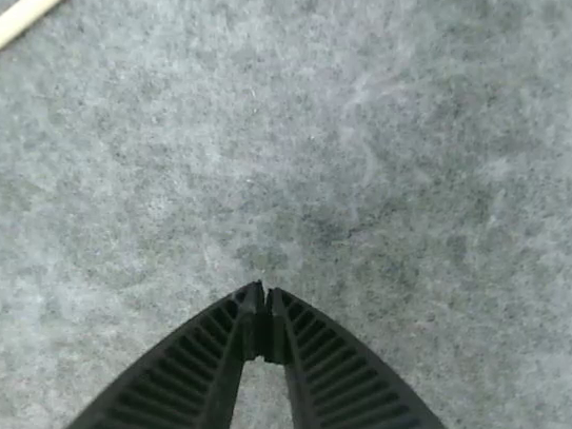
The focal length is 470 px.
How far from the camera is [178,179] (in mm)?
136

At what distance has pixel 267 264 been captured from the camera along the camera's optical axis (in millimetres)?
136

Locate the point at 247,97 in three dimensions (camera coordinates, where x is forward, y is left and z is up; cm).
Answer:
(13.7, 1.1, 3.3)

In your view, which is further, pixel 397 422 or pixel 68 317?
pixel 68 317

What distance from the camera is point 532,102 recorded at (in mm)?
137

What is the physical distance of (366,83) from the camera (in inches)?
5.36

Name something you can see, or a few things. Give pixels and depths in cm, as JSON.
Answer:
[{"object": "stick", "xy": [17, 17], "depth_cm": 13.1}]

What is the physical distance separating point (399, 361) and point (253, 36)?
0.102 meters

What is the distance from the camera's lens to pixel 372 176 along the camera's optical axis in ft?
0.447

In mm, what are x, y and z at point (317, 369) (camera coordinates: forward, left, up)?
(96, -6, -32)

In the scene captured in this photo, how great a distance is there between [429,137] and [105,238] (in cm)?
9.6

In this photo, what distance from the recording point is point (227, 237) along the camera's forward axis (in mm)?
136

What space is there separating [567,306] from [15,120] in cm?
16.7

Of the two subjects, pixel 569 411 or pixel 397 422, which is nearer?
pixel 397 422

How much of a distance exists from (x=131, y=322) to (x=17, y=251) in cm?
3.7

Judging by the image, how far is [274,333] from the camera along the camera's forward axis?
0.113 m

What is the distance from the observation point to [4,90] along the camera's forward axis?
135 mm
